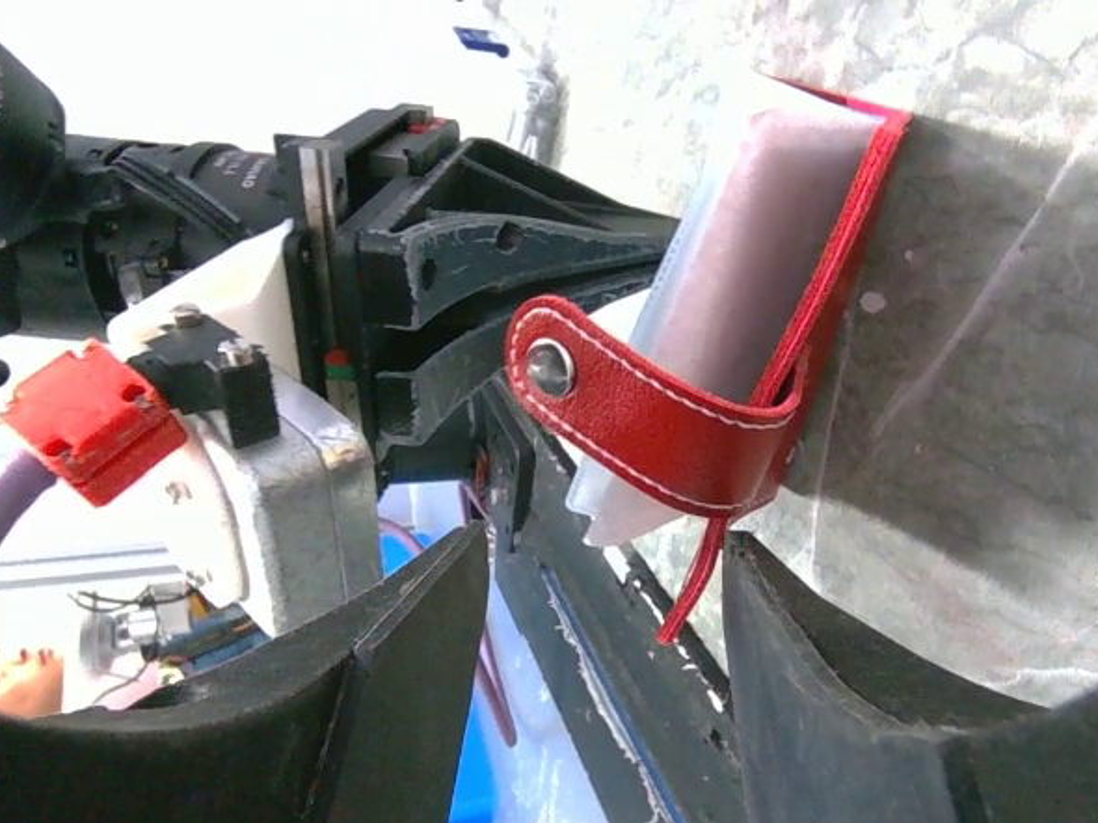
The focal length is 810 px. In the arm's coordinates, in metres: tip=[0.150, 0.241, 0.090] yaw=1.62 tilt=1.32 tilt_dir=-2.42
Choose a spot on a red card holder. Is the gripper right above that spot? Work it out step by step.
Red card holder: pixel (695, 445)
Where the gripper would land: (937, 525)
Gap right in the image ≈ 0.010 m (measured in the arm's xy plane; from this camera angle, the point appears left of the landing spot)
Gap up in the image ≈ 0.019 m
Image right, in the arm's axes = (cos(yaw), sin(yaw)) = (cos(1.62), sin(1.62)) = (-0.049, 0.999)
Image up, in the arm's axes = (-sin(yaw), cos(yaw)) = (-0.999, -0.049)
Move = gap right * image right + gap up * image up = 0.010 * (-0.049, 0.999) + 0.019 * (-0.999, -0.049) = (-0.019, 0.009) m
Target = tip + move = (0.150, 0.241) + (-0.019, 0.009) = (0.131, 0.250) m
Length of the move = sqrt((-0.019)^2 + 0.009^2) = 0.021 m
Lined up (within 0.02 m)? 0.021 >= 0.02, so no
